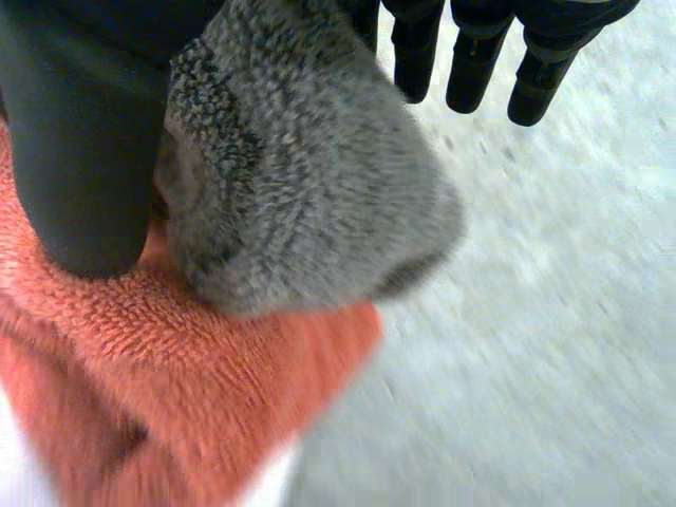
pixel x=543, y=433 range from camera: 554 mm.
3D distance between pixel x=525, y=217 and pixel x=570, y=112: 134 mm.
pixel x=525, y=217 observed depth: 517 mm.
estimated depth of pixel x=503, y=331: 540 mm.
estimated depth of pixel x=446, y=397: 561 mm.
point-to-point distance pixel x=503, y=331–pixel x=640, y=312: 169 mm.
